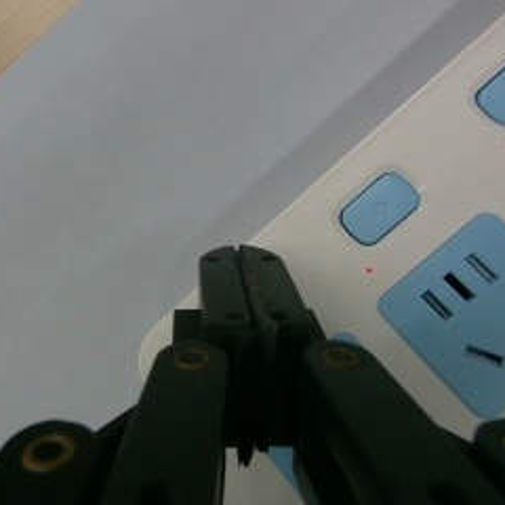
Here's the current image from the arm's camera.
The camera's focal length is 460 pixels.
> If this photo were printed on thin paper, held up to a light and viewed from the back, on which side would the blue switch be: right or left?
Left
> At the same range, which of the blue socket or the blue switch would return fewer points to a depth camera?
The blue switch
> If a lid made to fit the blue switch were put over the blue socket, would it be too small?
Yes
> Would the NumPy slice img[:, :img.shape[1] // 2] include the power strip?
No
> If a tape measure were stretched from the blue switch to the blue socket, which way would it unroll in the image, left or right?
Right
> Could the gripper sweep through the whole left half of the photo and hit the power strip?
No
